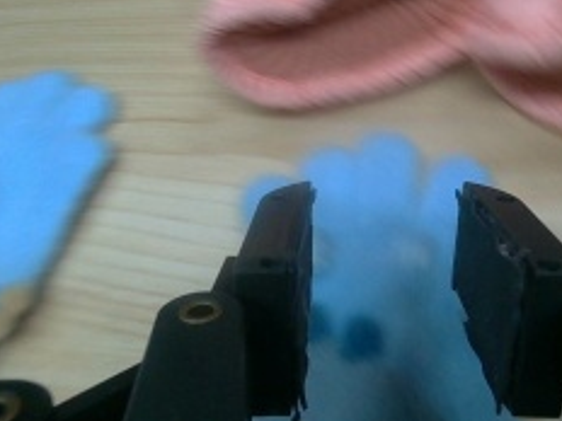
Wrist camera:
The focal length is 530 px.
Query: Tell me how far into the scene the spot at column 386, row 349 sits, measured from the camera. [cm] Just the number.
Result: 14.1
Query: what depth is the spot at column 279, row 114 at
[cm] Just the number.
Result: 19.4
Query: am i right that the spot at column 267, row 68 is further from camera than the spot at column 350, row 293
Result: Yes
Query: The spot at column 250, row 52 or the spot at column 546, row 327, which one's closer?
Result: spot at column 546, row 327
Query: what is distance between the spot at column 376, row 218 and the spot at column 546, row 327
[cm] Just the number.
Result: 9.1
Query: does the spot at column 376, row 218 exceed 8 centimetres in distance from the camera
Result: Yes
Query: Report the point-to-point distance between the spot at column 279, row 114 and the spot at column 386, row 349. [cm] Just the number.
Result: 9.5
